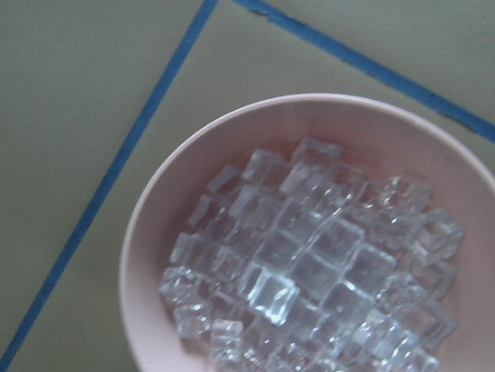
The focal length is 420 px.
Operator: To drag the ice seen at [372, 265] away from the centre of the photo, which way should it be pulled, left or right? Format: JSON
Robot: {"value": "right"}
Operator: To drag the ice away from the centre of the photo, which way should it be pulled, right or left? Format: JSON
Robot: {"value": "right"}
